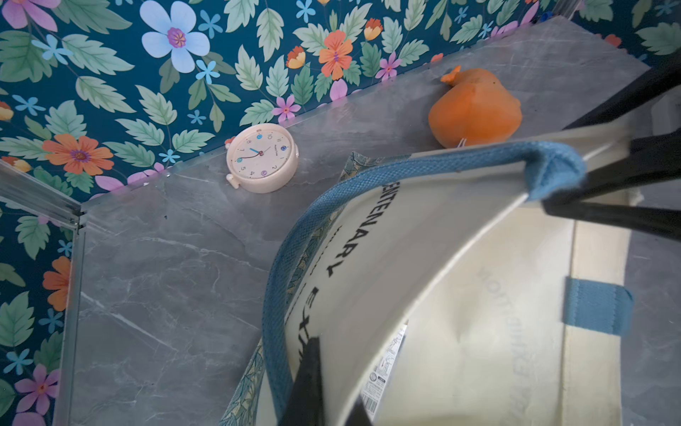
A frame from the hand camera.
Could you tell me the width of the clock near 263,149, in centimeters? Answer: Around 13 cm.
